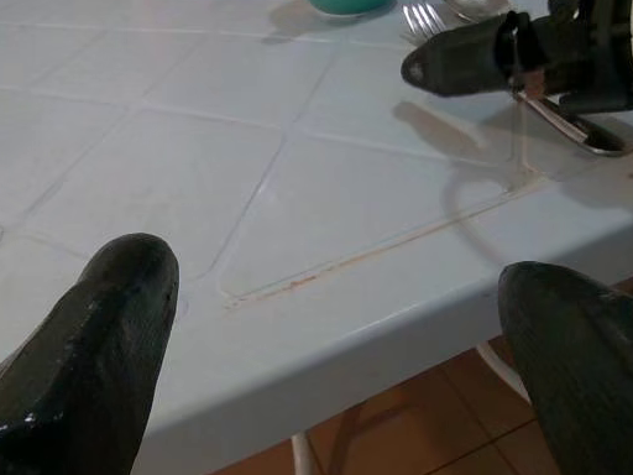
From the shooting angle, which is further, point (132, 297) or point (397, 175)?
point (397, 175)

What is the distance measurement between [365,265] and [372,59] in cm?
17.1

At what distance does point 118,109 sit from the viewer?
0.30 meters

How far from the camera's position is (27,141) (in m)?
0.29

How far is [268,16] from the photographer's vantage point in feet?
1.26

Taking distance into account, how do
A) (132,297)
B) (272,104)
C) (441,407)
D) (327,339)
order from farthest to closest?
(441,407)
(272,104)
(327,339)
(132,297)

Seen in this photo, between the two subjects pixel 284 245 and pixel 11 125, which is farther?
pixel 11 125

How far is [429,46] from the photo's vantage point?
8.77 inches

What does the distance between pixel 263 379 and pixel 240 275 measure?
0.05m

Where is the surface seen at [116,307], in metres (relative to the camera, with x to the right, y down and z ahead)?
(-0.029, 0.010, 0.071)

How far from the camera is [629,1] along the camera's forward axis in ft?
0.53

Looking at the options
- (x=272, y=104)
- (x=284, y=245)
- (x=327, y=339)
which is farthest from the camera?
(x=272, y=104)

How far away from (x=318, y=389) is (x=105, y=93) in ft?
0.84

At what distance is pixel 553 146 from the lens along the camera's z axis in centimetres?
22.1

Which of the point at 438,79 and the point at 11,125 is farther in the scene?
the point at 11,125

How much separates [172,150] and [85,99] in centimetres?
10.6

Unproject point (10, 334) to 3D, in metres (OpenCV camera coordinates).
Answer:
(-0.112, 0.036, 0.178)

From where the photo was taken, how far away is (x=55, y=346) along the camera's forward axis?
0.203 feet

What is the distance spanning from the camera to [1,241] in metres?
0.22

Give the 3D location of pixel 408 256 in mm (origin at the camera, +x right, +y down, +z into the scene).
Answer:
(33, 7, 184)

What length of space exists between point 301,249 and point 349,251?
1.9 cm

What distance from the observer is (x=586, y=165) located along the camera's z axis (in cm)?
20.9

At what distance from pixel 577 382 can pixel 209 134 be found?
22.8 cm
